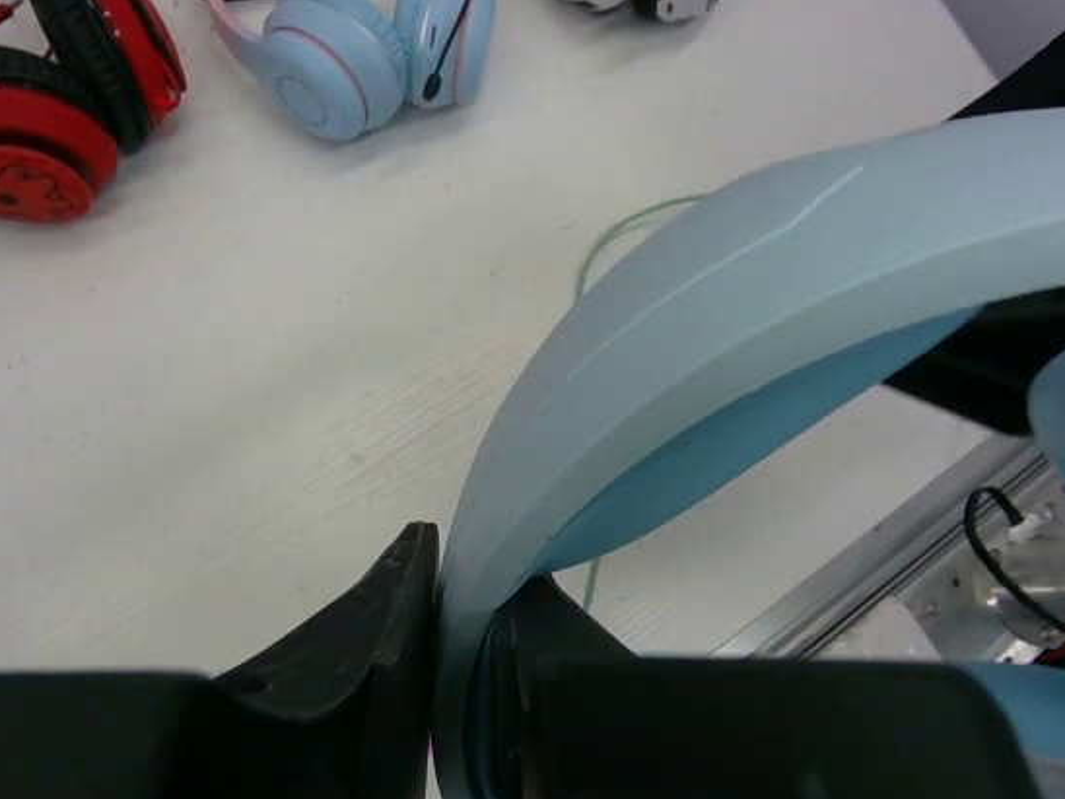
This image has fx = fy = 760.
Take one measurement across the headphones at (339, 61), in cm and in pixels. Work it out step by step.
True size ~ 14.1 cm
Opposite edges: (240, 61), (484, 61)
Size in the image = 484 - 240 = 244 px
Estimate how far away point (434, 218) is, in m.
0.47
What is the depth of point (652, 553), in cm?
46.0
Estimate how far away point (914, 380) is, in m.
0.22
